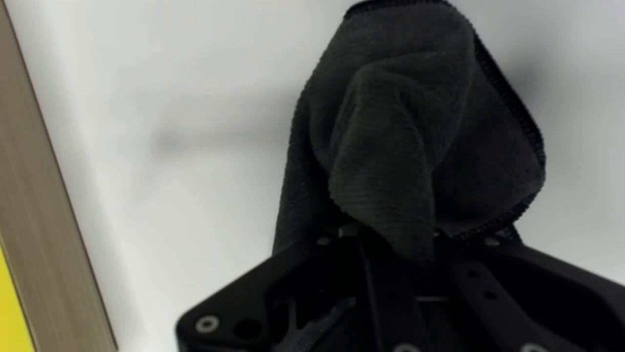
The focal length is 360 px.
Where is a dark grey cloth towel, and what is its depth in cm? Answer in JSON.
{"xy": [415, 159], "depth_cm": 11.3}
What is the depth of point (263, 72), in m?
0.166
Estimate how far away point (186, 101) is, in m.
0.168
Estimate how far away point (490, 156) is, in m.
0.139
